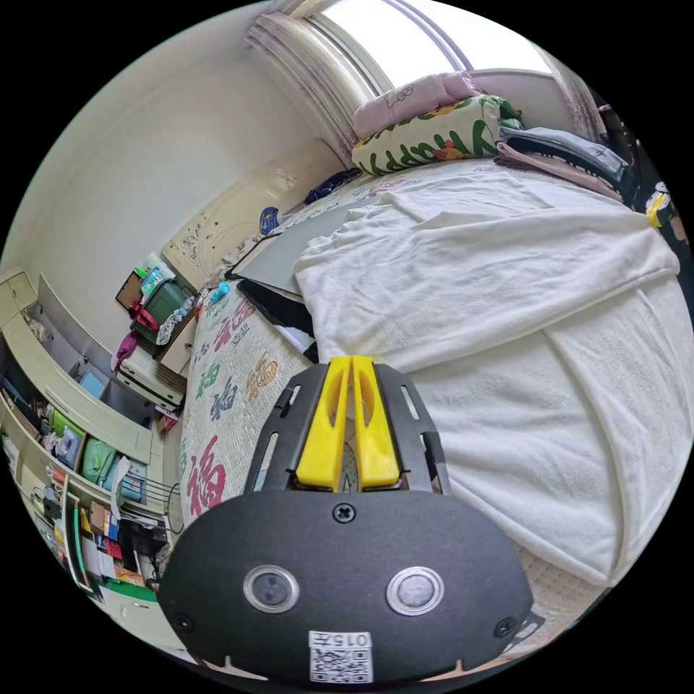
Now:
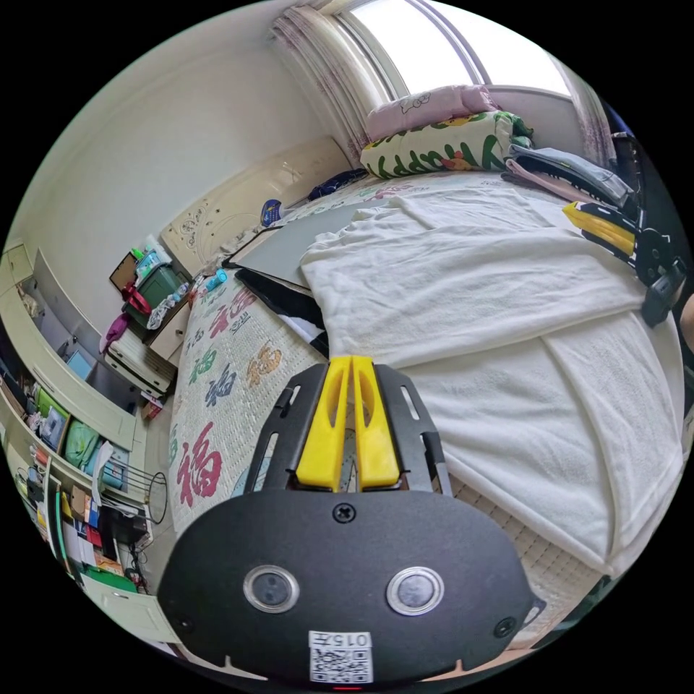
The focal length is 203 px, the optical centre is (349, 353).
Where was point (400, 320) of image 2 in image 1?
[387, 325]
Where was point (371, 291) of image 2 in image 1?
[359, 296]
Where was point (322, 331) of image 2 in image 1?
[314, 341]
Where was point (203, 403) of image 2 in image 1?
[209, 416]
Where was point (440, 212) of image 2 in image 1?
[432, 203]
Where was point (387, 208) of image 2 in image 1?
[378, 205]
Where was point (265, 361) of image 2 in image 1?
[262, 373]
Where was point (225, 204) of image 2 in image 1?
[223, 216]
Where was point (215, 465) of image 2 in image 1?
[220, 478]
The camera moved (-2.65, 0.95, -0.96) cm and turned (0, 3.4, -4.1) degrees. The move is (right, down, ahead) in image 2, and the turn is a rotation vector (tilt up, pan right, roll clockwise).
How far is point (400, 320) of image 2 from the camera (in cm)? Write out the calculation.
Same point in image 1: (387, 325)
Lens distortion: small
With the camera's turn undone = (387, 325) rotated by (0, -3.4, 4.1) degrees = (377, 328)
Disparity in x = 377 - 400 = -23 px
Pixels from centre = 377 - 349 = 28 px
Depth = (focal length * move right - pixels from centre * move ahead) / disparity = (203 * (-2.65) - 28 * (-0.96)) / (-23) = (-537.95 - (-26.88)) / (-23) = -511.07 / (-23) = 22.2 cm
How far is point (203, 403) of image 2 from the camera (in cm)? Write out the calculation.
Same point in image 1: (209, 416)
Lens distortion: too large to triangulate
Estimated depth: about 35.9 cm
